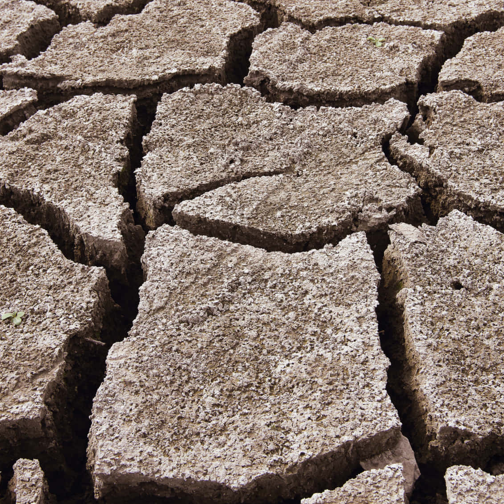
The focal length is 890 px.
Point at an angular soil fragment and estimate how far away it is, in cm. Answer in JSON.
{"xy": [261, 383], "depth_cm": 53.8}
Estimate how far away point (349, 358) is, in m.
0.54
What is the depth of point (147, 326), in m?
0.57
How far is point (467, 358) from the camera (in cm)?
53.9
